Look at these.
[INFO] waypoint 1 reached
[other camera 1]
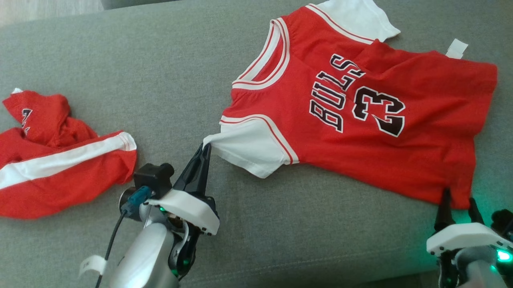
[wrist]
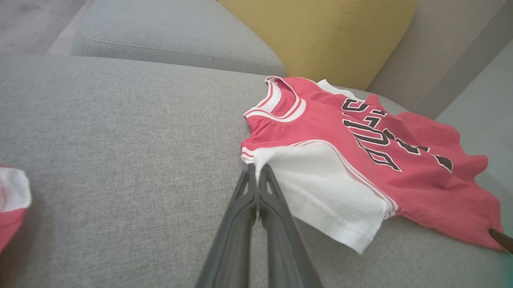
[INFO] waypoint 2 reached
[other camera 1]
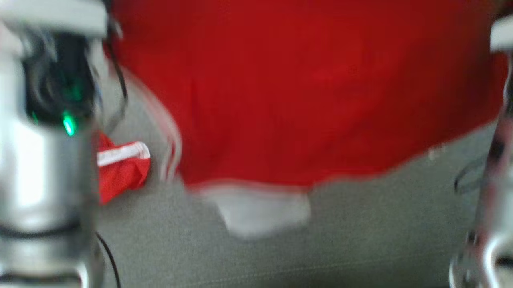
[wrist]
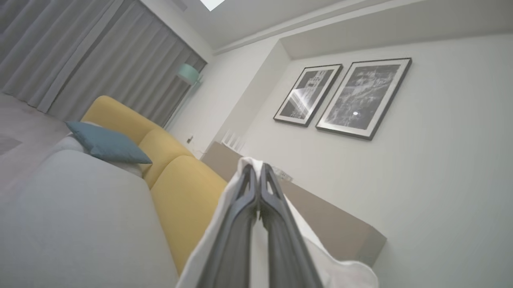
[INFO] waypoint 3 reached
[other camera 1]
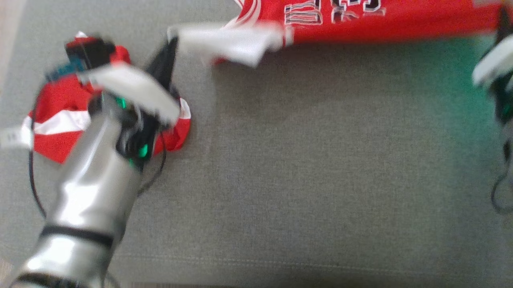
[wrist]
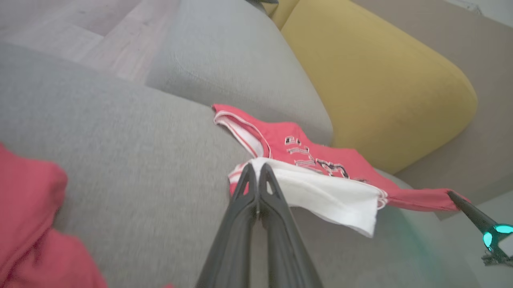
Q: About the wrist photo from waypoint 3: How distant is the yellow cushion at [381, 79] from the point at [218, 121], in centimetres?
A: Around 57.4 centimetres, point to point.
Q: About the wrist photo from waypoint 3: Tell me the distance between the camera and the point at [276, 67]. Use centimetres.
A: The point at [276, 67] sits about 62.1 centimetres away.
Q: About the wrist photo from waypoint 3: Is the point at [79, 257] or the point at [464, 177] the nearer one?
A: The point at [79, 257].
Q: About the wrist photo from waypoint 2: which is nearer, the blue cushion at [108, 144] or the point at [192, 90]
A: the blue cushion at [108, 144]
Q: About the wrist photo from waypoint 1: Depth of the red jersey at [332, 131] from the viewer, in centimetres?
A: Depth: 21.8 centimetres.
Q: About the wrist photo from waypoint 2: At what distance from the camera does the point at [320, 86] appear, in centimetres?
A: Depth: 164.0 centimetres.
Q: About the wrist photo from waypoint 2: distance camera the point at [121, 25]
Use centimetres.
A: Looks like 275.7 centimetres.
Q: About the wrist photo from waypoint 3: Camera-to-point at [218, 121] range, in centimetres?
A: 29.1 centimetres or so.
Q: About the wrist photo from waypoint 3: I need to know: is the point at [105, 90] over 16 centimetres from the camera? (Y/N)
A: Y
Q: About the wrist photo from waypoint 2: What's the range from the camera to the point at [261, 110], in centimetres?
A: 212.0 centimetres from the camera.
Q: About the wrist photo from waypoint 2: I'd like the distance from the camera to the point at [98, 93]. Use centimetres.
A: About 278.5 centimetres from the camera.
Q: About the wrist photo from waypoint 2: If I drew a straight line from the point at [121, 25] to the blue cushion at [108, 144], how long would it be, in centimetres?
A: 246.6 centimetres
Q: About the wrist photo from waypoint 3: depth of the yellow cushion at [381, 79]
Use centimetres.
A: The yellow cushion at [381, 79] sits about 60.3 centimetres away.
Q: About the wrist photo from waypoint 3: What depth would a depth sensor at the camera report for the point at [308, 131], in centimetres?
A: Somewhere near 57.9 centimetres.
